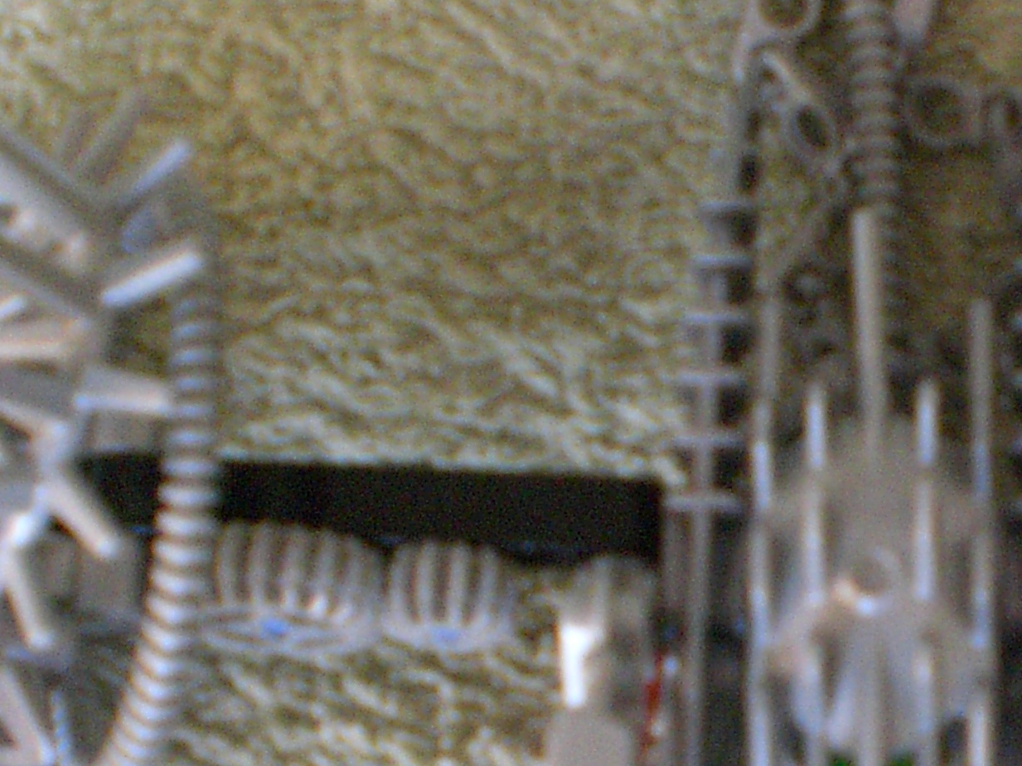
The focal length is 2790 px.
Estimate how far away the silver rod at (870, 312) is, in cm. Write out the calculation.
Opposite edges: (867, 206), (873, 449)
Real span: about 2.5 cm
Apparent span = sqrt((873 - 867)^2 + (449 - 206)^2) = 243 px
Distance = focal length * real span / apparent span = 2790 * 2.5 / 243 = 28.7 cm
